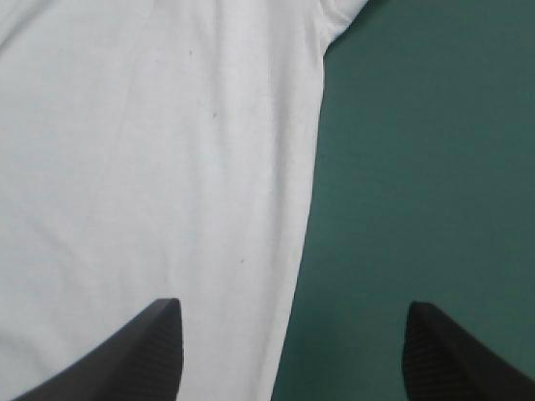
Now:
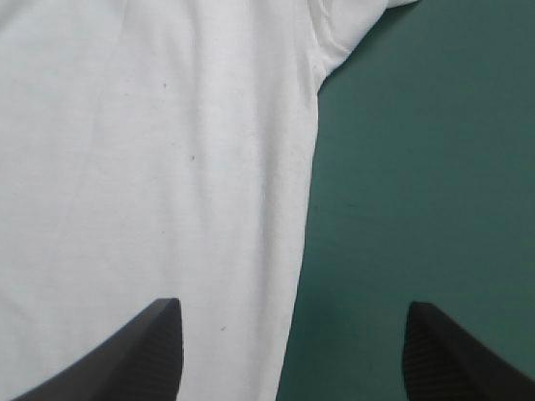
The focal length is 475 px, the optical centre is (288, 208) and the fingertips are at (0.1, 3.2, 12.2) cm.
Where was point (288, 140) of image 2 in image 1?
[297, 96]
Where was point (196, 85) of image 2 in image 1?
[218, 51]
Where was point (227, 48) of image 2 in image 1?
[245, 19]
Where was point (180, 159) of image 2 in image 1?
[204, 117]
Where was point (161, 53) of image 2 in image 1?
[187, 25]
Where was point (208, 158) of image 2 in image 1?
[228, 115]
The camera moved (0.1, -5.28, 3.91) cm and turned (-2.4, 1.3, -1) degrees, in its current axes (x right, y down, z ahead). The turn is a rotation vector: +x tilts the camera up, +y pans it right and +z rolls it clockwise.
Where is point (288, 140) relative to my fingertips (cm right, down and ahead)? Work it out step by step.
In image 1: (297, 96)
Lens distortion: small
With the camera's turn undone = (297, 96) rotated by (2.4, -1.3, 1) degrees = (288, 75)
Disparity in y = 75 - 140 = -65 px
Pixels from centre = 75 - 208 = -133 px
Depth = (focal length * move down - pixels from centre * move ahead) / disparity = (475 * (-5.28) - (-133) * 3.91) / (-65) = (-2508 - (-520.03)) / (-65) = -1987.97 / (-65) = 30.6 cm
Right of the camera = (x - centre x) * depth / focal length = (288 - 288) * 30.6 / 475 = 0.0 cm
Down from the camera = (y - centre y) * depth / focal length = (140 - 208) * 30.6 / 475 = -4.4 cm
Offset = (right, down, depth) - fingertips = (0.0, -4.4, 30.6) - (0.1, 3.2, 12.2) = (-0.1, -7.6, 18.4) cm
Between the fingers? no
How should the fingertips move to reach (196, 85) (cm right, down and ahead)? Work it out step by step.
In image 1: (218, 51)
Lens distortion: small
With the camera's turn undone = (218, 51) rotated by (2.4, -1.3, 1) degrees = (209, 27)
Disparity in y = 27 - 85 = -58 px
Pixels from centre = 27 - 208 = -181 px
Depth = (focal length * move down - pixels from centre * move ahead) / disparity = (475 * (-5.28) - (-181) * 3.91) / (-58) = (-2508 - (-707.71)) / (-58) = -1800.29 / (-58) = 31.0 cm
Right of the camera = (x - centre x) * depth / focal length = (196 - 288) * 31.0 / 475 = -6.0 cm
Down from the camera = (y - centre y) * depth / focal length = (85 - 208) * 31.0 / 475 = -8.0 cm
Offset = (right, down, depth) - fingertips = (-6.0, -8.0, 31.0) - (0.1, 3.2, 12.2) = (-6.1, -11.2, 18.8) cm
Between the fingers? no
